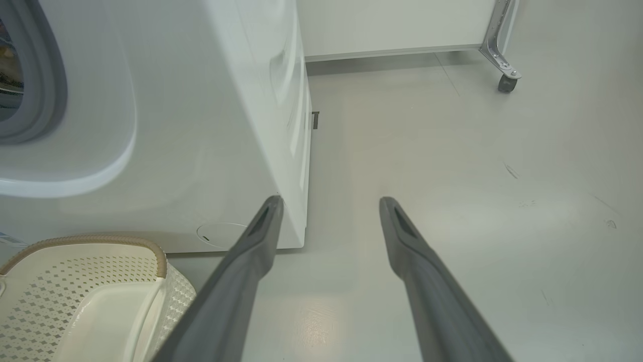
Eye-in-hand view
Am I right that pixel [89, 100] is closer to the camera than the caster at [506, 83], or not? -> yes
